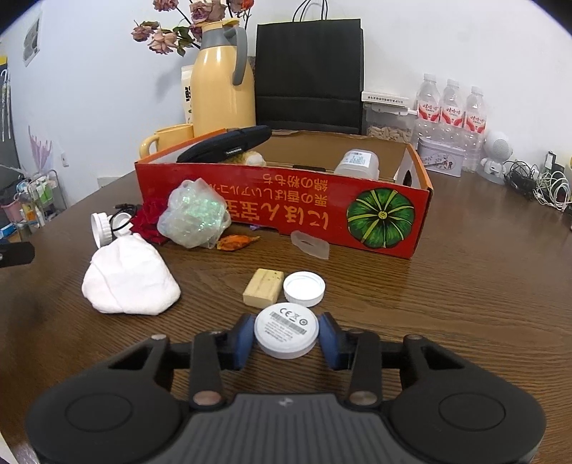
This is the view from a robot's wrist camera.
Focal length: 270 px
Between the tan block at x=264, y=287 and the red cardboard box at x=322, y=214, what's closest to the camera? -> the tan block
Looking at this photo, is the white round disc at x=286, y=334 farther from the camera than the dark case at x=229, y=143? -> no
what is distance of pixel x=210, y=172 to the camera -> 24.6cm
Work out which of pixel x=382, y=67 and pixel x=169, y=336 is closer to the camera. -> pixel x=169, y=336
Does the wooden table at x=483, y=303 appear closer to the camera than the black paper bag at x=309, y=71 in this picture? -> yes
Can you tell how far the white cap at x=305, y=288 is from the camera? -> 18.9cm
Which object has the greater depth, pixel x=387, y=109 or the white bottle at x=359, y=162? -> pixel x=387, y=109
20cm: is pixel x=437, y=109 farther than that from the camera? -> yes
